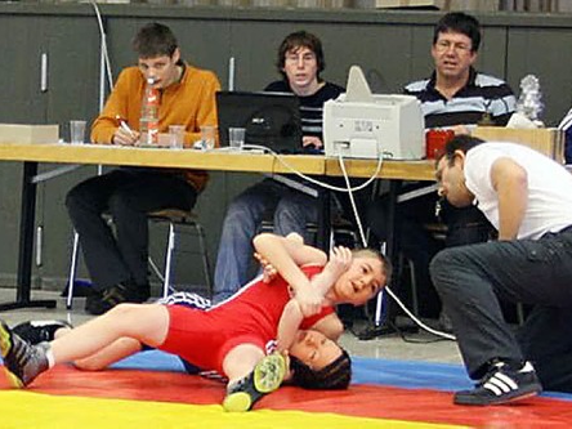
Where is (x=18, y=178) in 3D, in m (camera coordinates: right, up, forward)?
(-1.49, 0.20, 15.71)

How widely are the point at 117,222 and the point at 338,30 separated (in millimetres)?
1895

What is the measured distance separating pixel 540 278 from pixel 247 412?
1.41 metres

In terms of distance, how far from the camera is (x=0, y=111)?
15.7 metres

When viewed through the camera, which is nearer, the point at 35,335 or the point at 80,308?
the point at 35,335

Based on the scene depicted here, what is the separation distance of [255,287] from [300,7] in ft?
20.3

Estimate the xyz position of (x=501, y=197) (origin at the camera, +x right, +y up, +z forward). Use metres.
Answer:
(0.73, 0.06, 9.45)

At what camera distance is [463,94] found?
13426mm

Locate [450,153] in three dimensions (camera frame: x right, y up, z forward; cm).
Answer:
(57, 21, 971)

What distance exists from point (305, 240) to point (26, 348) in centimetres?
439

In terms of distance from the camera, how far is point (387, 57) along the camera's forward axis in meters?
14.8

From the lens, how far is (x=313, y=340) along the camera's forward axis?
9.58 m

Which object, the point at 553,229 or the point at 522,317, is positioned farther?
the point at 522,317

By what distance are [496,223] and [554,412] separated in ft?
2.78

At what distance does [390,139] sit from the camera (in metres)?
12.4

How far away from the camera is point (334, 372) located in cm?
962

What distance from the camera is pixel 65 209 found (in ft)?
51.2

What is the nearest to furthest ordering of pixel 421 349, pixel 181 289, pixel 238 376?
pixel 238 376
pixel 421 349
pixel 181 289

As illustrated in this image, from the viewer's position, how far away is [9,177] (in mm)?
15762

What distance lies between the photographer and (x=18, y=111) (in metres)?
15.7

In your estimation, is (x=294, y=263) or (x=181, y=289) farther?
(x=181, y=289)

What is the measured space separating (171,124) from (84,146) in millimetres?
1008

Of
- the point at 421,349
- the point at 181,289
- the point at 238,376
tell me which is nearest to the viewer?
the point at 238,376
